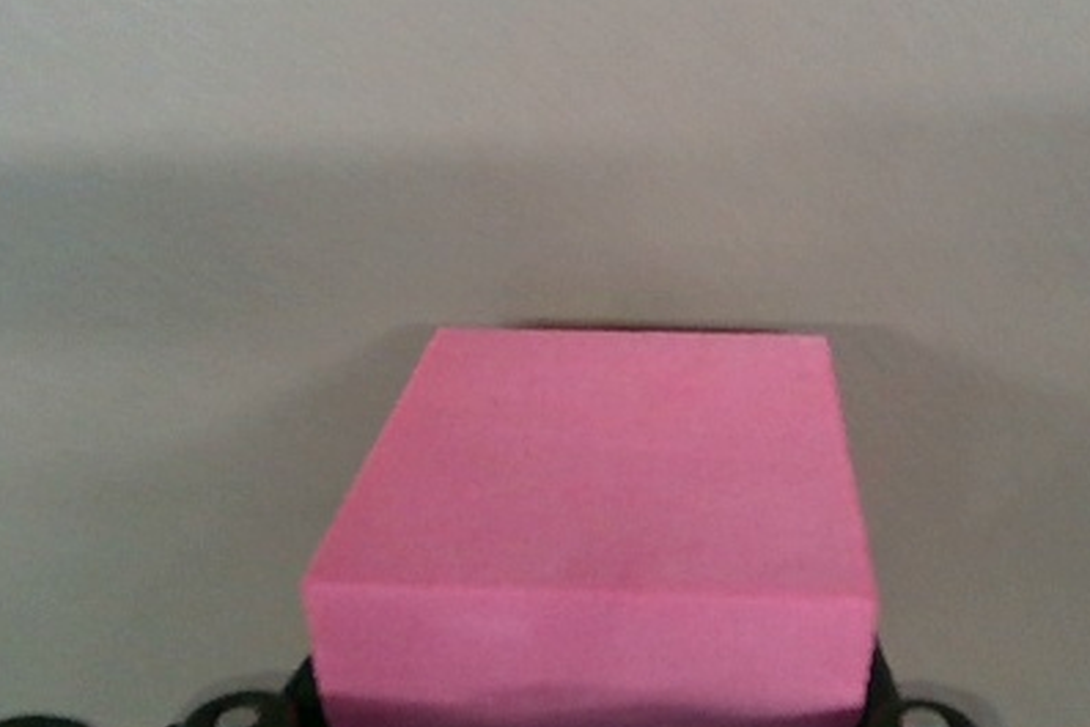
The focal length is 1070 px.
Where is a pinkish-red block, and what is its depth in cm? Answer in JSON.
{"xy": [594, 596], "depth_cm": 10.7}
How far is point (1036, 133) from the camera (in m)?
0.16
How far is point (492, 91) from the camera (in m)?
0.16
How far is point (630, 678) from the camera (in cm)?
11.1
